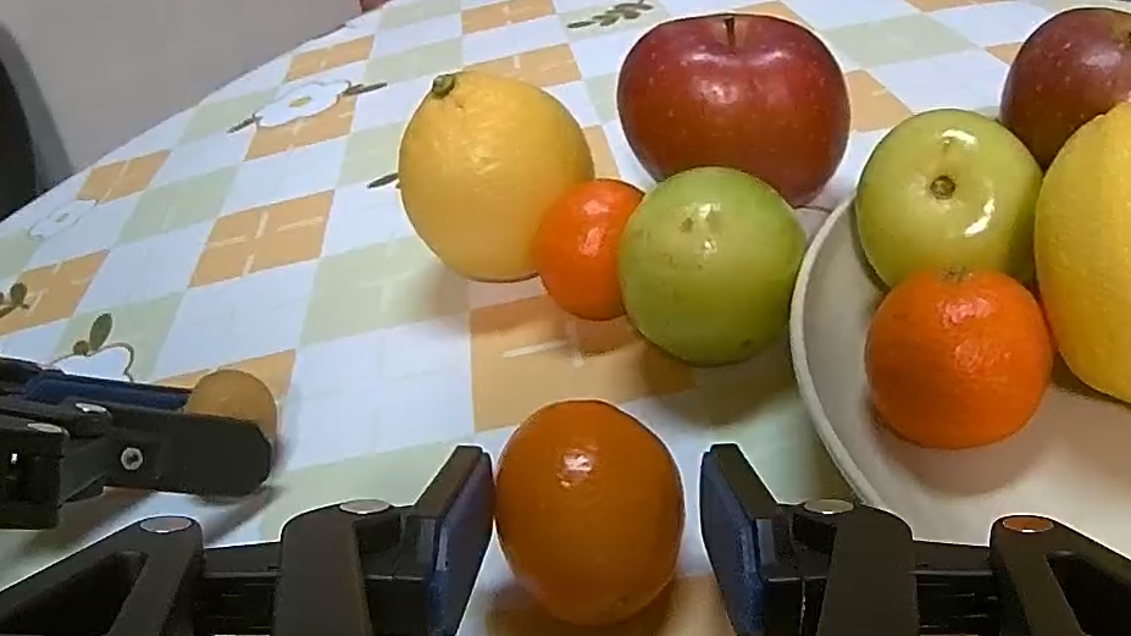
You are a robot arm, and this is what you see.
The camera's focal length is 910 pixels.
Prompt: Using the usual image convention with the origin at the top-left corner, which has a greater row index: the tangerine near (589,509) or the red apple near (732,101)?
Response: The tangerine.

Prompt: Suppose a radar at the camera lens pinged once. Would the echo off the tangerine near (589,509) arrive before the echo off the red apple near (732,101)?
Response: Yes.

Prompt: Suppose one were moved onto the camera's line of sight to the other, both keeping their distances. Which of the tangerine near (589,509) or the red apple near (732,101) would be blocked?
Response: The red apple.

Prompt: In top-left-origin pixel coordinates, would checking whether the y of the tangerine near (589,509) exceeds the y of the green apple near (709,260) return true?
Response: Yes.

